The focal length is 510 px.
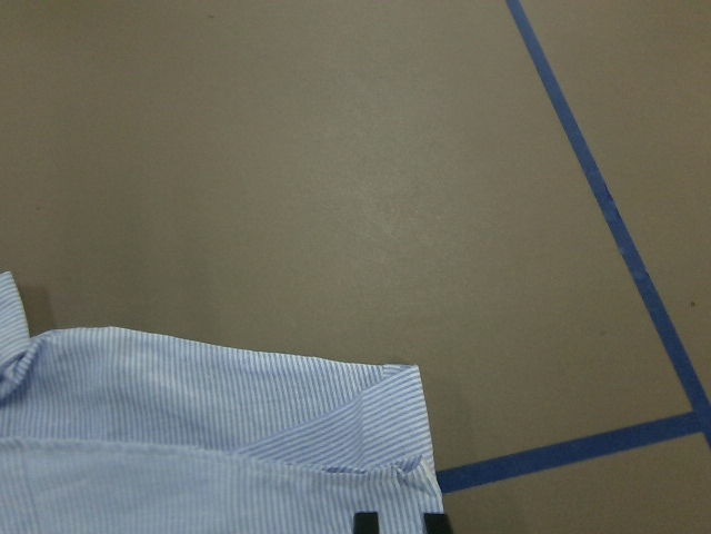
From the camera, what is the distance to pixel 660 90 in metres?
0.338

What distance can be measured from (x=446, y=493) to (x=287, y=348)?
0.332ft

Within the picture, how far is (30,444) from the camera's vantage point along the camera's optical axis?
229 mm

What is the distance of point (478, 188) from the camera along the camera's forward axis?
0.994ft

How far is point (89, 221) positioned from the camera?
0.287 metres

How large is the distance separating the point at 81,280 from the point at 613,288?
286mm

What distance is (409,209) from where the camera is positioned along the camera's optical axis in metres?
0.296

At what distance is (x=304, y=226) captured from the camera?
28.9 cm

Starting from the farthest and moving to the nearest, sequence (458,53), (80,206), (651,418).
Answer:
1. (458,53)
2. (80,206)
3. (651,418)

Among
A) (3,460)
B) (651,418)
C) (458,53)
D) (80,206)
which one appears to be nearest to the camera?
(3,460)

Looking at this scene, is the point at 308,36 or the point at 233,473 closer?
the point at 233,473

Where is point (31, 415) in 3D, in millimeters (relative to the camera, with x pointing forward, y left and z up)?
(238, 151, -70)

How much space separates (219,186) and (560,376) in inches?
8.37

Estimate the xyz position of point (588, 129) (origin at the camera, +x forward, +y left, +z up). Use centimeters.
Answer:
(32.3, -14.6, 8.5)

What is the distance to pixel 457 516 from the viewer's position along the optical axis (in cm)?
23.1

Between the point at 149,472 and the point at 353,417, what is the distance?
0.308ft

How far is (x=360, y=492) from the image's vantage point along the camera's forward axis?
22.7 cm

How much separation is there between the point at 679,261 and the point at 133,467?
0.983 feet

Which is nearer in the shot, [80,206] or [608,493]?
[608,493]

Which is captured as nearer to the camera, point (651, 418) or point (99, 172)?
point (651, 418)

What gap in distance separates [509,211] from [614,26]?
179 millimetres

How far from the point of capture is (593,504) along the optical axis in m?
0.234

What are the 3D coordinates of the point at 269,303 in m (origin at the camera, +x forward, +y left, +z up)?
(0.270, 0.046, -0.020)
